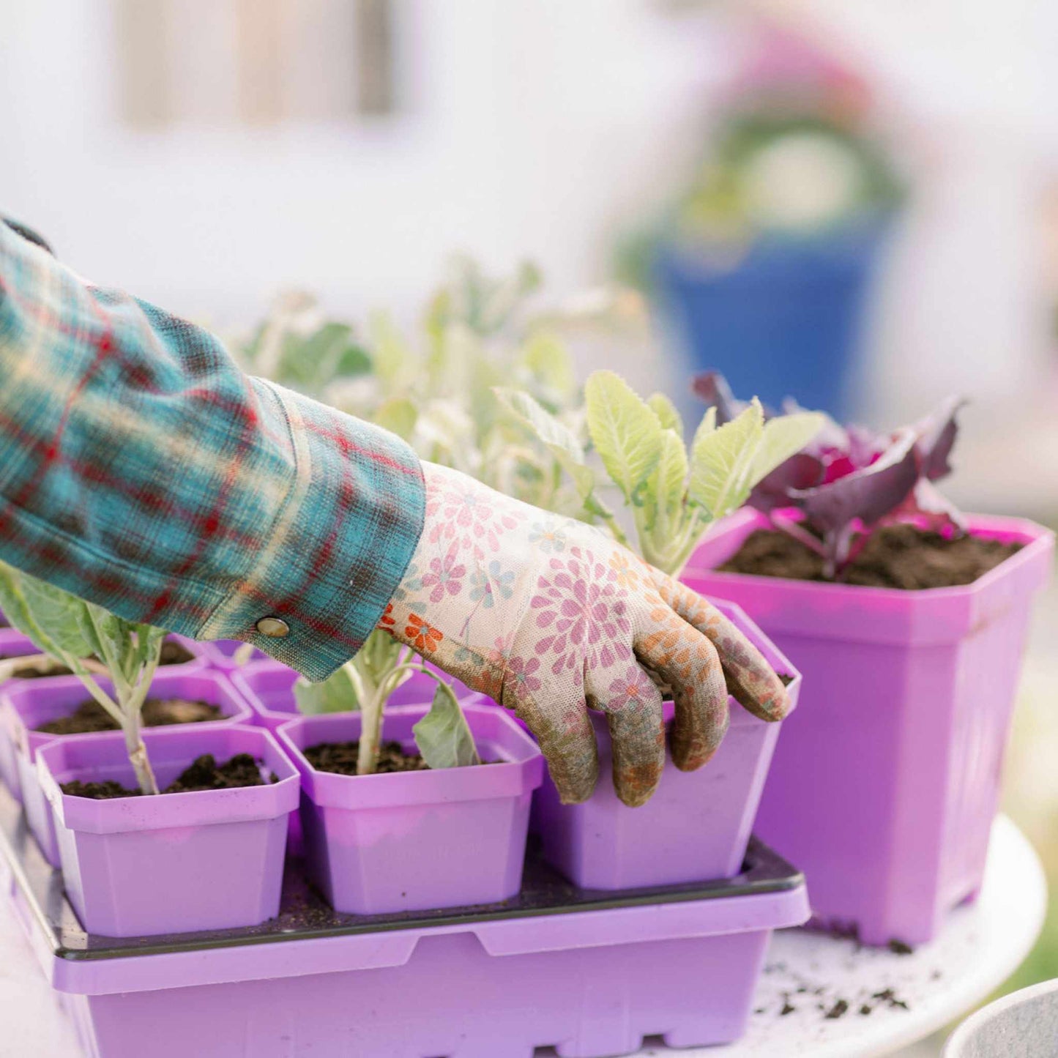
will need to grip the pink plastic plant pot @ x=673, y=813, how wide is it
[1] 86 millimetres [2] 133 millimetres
1
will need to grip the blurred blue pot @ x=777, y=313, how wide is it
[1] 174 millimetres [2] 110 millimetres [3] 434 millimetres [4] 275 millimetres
4
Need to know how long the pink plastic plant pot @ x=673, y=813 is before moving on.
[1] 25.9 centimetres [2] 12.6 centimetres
2
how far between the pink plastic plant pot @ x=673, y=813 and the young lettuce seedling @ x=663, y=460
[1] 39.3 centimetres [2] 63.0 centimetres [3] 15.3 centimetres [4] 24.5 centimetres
3
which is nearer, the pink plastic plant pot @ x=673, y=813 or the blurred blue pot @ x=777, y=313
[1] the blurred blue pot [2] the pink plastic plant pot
2
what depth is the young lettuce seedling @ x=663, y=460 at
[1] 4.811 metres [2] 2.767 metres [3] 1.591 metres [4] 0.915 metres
4
